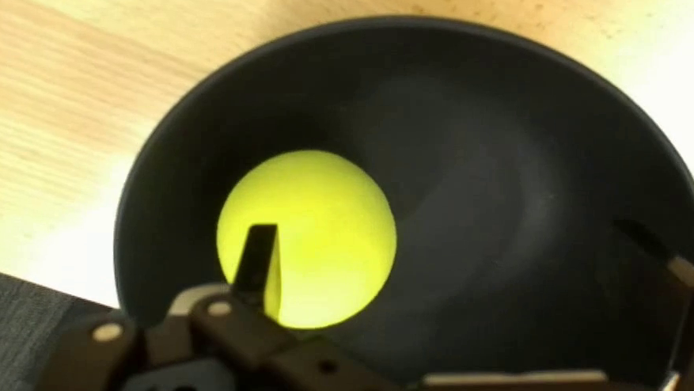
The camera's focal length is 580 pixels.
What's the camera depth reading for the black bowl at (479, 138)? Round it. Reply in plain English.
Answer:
From where the picture was taken, the black bowl at (479, 138) is about 20 centimeters away.
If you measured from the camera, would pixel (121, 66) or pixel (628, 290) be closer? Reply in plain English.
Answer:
Comparing how far pixel (121, 66) and pixel (628, 290) are from the camera, the nearer is pixel (628, 290).
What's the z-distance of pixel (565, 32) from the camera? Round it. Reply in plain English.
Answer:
The range from the camera to pixel (565, 32) is 19 centimeters.
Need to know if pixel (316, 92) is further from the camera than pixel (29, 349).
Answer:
No
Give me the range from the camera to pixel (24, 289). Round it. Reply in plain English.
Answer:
The z-distance from the camera to pixel (24, 289) is 145 centimeters.
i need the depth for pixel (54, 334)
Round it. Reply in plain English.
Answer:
From where the picture was taken, pixel (54, 334) is about 151 centimeters away.
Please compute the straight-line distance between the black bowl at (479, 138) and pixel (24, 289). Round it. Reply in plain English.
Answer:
The 3D distance between the black bowl at (479, 138) and pixel (24, 289) comes to 153 centimeters.
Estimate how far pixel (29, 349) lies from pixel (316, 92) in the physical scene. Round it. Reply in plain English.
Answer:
From pixel (316, 92) to pixel (29, 349) it is 166 centimeters.
